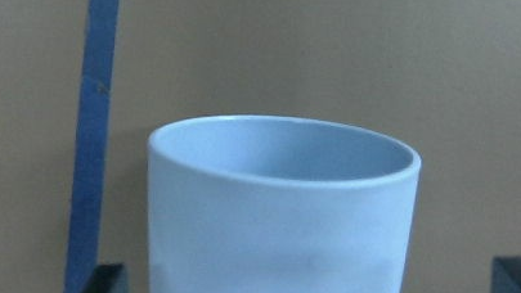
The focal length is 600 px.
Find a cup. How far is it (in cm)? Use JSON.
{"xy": [282, 215], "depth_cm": 14.9}
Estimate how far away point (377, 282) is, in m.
0.165
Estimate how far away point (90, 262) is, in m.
0.202
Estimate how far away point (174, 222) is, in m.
0.158
